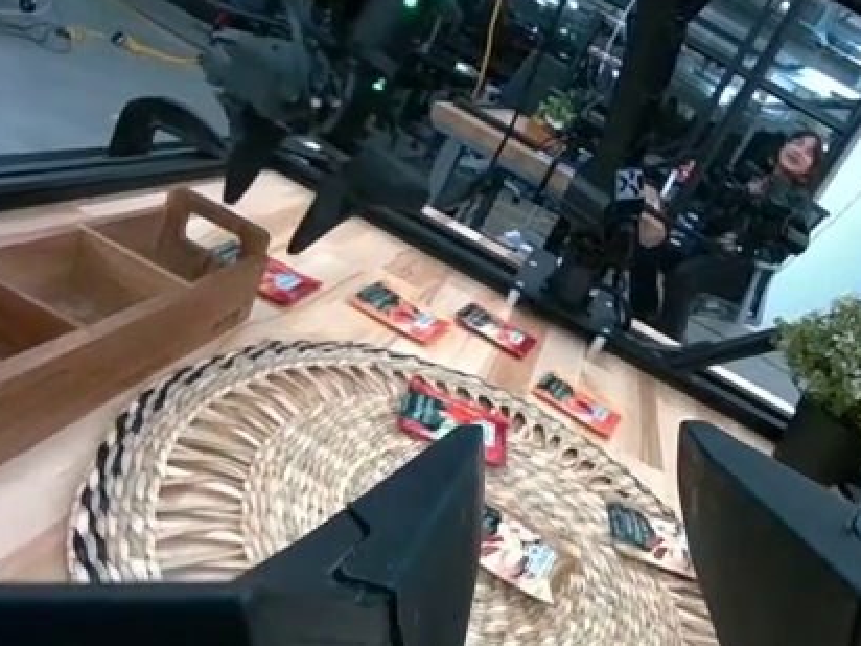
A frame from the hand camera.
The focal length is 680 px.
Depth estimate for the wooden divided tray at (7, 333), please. Looks like 12.3 inches.
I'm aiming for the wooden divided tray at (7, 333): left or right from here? Left for the wooden divided tray at (7, 333).
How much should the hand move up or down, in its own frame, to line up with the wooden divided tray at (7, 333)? Go 1.9 inches down.
